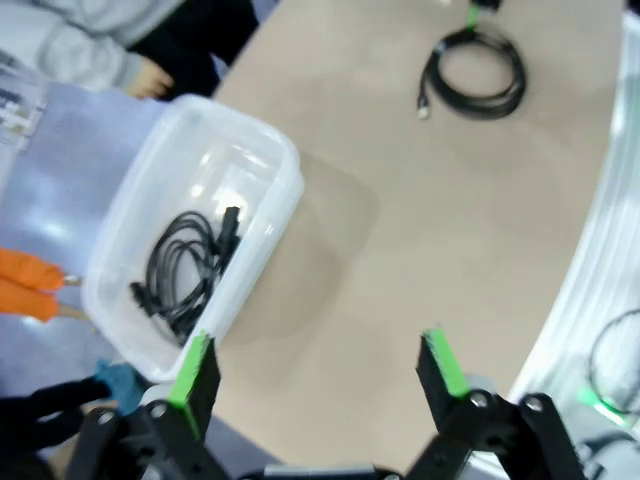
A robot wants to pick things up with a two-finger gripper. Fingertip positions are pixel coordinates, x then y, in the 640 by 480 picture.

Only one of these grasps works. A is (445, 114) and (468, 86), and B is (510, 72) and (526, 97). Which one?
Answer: A

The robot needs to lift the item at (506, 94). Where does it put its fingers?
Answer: [[503, 81], [532, 90]]

